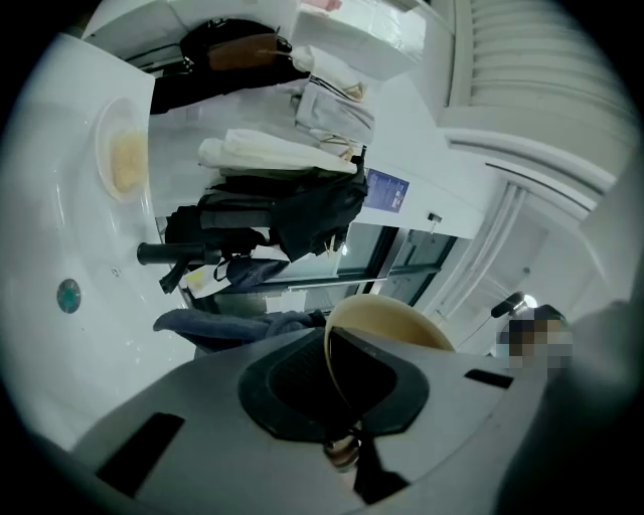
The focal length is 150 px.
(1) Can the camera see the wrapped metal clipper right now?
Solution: No
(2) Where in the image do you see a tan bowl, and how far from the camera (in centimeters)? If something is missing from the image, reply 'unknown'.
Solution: column 388, row 326, 13.7 centimeters
